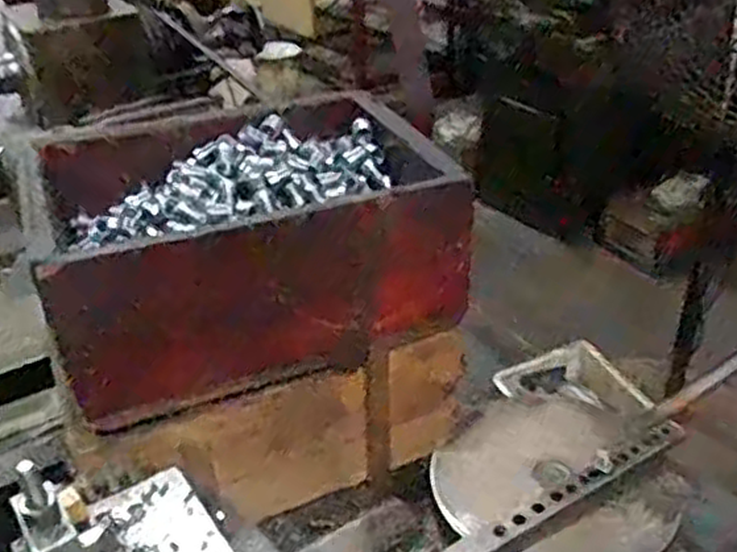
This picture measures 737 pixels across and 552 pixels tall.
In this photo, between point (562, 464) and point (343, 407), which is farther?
point (343, 407)

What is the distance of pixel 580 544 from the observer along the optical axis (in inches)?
22.32

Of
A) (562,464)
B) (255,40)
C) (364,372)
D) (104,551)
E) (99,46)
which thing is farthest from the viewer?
(255,40)

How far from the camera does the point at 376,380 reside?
0.743m

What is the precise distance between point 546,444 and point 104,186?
484 mm

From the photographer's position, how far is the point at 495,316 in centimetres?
101.4

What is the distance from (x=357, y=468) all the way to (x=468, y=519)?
8.47 inches

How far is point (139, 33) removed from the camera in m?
1.301

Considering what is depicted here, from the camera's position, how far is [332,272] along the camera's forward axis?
67.8 centimetres

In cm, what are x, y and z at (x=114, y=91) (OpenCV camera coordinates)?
(-40.2, -29.2, 129.7)

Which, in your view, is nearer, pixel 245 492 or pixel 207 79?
pixel 245 492

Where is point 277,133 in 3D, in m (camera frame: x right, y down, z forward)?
(-0.090, -0.141, 0.806)

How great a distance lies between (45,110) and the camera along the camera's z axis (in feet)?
4.225

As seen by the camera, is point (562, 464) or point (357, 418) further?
point (357, 418)

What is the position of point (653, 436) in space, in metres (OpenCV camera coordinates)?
(0.228, 0.129, 0.639)

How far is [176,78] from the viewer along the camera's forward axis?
1336mm

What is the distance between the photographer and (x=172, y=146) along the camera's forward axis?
78.9cm

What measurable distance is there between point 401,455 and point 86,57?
831 mm

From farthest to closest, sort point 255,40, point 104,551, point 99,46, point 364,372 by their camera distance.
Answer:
point 255,40, point 99,46, point 364,372, point 104,551

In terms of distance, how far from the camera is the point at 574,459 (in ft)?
2.115

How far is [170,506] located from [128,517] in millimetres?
27

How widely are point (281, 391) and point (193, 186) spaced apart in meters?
0.201

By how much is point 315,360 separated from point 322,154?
0.213 metres
